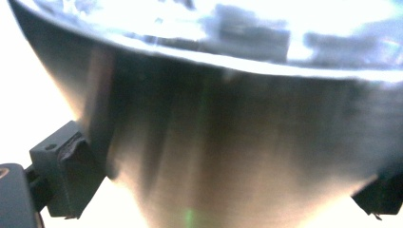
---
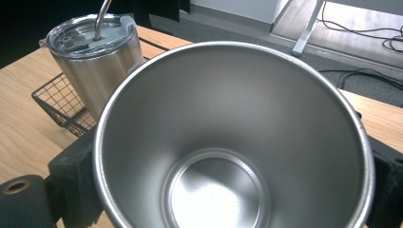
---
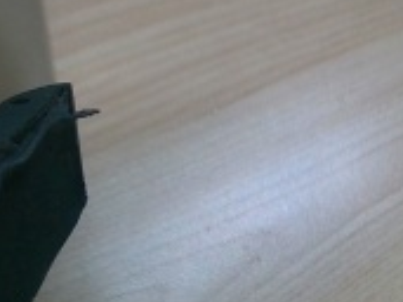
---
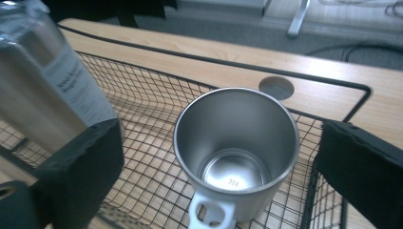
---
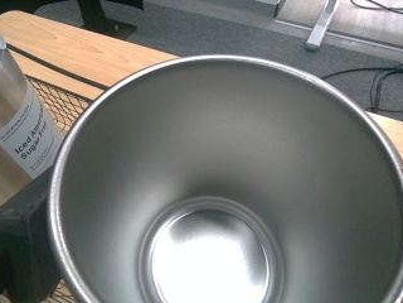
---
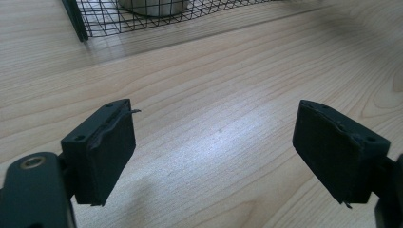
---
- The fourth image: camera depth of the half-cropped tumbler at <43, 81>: 16.4 centimeters
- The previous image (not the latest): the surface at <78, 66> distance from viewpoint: 39.3 centimeters
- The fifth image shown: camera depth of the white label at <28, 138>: 16.7 centimeters
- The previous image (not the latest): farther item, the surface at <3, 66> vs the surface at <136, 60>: the surface at <136, 60>
